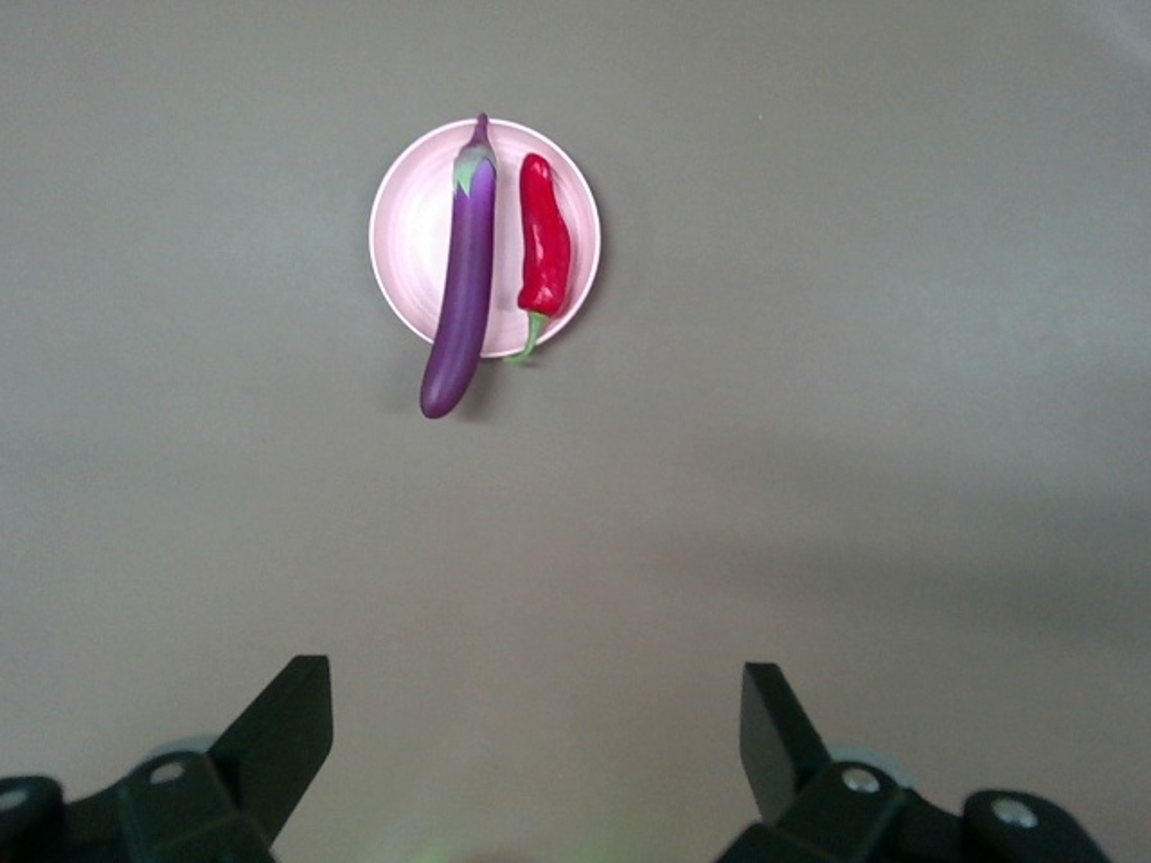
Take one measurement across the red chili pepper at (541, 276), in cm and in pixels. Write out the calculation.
Actual span ~ 14.6 cm
Edges: (537, 340), (549, 164)
Apparent span = sqrt((549 - 537)**2 + (340 - 164)**2) = 176 px
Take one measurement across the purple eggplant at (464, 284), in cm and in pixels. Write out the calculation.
Actual span ~ 23.8 cm
Edges: (445, 414), (487, 130)
Apparent span = sqrt((487 - 445)**2 + (414 - 130)**2) = 287 px
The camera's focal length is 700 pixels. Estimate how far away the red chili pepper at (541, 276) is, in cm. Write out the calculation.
Distance = focal length * actual span / apparent span = 700 * 14.6 / 176 = 58.1 cm
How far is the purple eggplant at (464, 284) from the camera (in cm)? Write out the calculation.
Distance = focal length * actual span / apparent span = 700 * 23.8 / 287 = 58.0 cm
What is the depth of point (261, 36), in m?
0.600
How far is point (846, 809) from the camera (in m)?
0.098
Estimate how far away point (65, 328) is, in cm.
64.3
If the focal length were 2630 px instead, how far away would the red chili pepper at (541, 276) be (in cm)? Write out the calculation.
Distance = focal length * actual span / apparent span = 2630 * 14.6 / 176 = 218.2 cm
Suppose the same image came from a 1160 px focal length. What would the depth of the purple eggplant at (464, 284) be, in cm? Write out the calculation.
Distance = focal length * actual span / apparent span = 1160 * 23.8 / 287 = 96.2 cm
